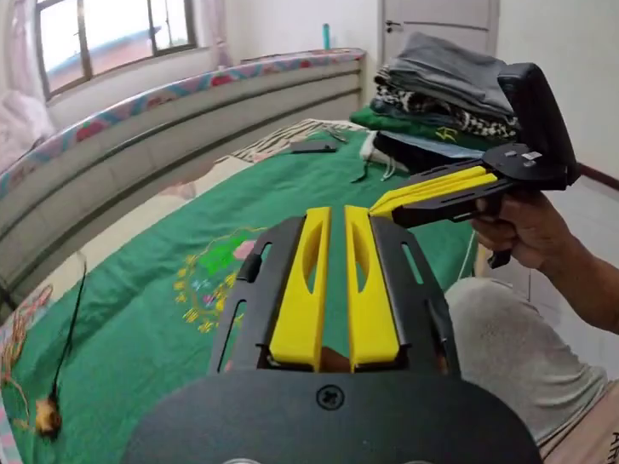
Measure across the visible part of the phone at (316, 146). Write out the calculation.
Real span ≈ 19.3 cm
Edges: (289, 146), (336, 146)
Span in pixels = 336 - 289 = 47 px
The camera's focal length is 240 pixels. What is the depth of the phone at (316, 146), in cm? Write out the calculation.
Depth = focal length * real span / span in pixels = 240 * 19.3 / 47 = 98.6 cm
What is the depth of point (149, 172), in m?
1.058
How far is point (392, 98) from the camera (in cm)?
61.9
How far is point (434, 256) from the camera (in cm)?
48.5
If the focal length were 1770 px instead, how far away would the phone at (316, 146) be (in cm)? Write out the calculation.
Depth = focal length * real span / span in pixels = 1770 * 19.3 / 47 = 726.8 cm
